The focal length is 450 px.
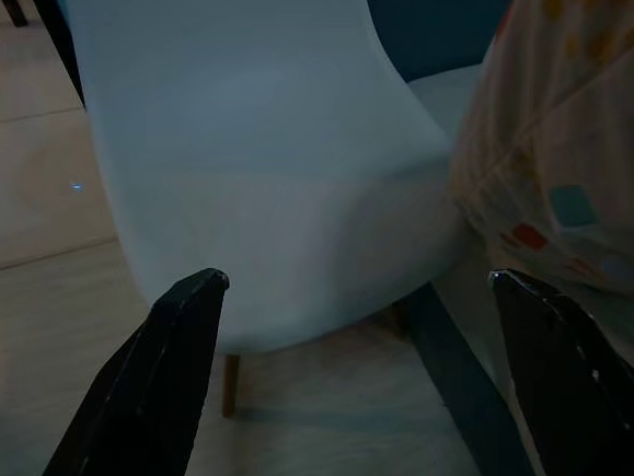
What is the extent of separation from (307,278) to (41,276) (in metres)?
0.717

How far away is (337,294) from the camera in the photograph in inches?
19.12

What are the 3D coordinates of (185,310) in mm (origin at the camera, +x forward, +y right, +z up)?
(85, -25, -14)

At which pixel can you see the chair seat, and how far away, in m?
(267, 205), 0.558 m

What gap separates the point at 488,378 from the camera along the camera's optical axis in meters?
0.667

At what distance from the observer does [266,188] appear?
572mm

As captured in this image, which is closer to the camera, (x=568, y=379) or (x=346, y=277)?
(x=568, y=379)

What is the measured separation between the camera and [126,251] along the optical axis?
1.679 ft

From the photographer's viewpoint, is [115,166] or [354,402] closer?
[115,166]

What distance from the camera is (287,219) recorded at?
545 millimetres

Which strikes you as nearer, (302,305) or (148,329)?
(148,329)

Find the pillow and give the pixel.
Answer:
(587, 161)

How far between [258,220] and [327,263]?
0.102 m

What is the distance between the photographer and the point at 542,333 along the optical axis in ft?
0.286

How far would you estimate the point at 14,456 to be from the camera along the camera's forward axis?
2.525 feet

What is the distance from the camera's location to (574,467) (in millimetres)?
76

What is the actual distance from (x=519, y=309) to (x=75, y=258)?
3.399 ft

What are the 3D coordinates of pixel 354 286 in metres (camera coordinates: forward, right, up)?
(0.496, 0.041, -0.054)

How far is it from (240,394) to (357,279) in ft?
1.493
